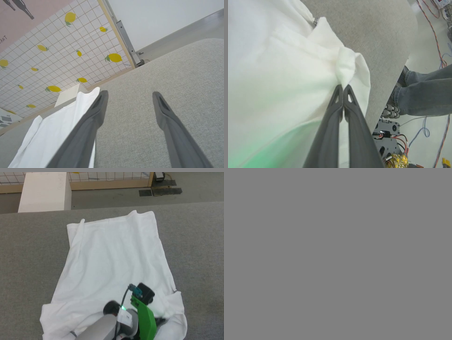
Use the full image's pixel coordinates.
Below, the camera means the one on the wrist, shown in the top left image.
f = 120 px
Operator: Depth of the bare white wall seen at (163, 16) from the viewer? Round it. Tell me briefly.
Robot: Roughly 0.84 meters from the viewpoint.
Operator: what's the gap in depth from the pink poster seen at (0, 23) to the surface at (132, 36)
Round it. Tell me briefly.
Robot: Around 0.23 meters, I think.
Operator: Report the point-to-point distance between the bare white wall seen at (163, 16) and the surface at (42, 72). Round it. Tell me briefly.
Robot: About 1.03 meters, straight-line.
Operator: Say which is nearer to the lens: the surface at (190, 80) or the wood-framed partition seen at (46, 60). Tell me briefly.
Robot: That's the surface at (190, 80).
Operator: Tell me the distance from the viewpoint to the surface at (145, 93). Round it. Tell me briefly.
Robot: 0.27 meters or so.
